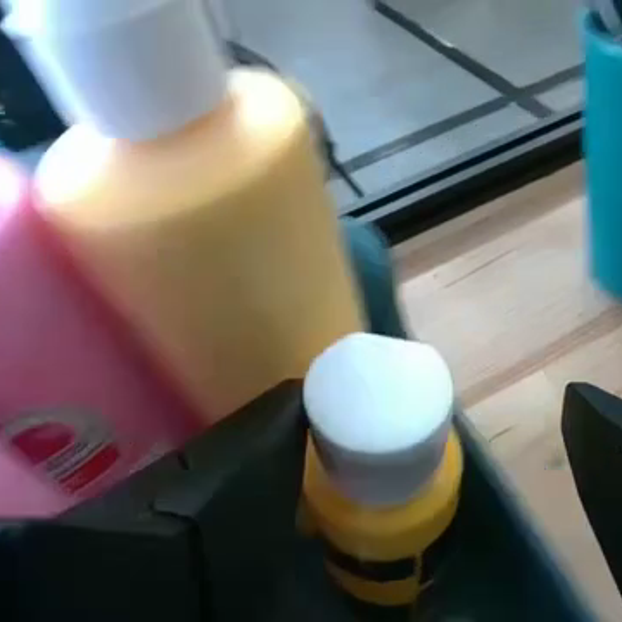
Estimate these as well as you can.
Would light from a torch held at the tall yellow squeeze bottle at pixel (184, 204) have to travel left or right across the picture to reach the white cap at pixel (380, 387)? right
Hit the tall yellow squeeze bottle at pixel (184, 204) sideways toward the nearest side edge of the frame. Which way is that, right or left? left
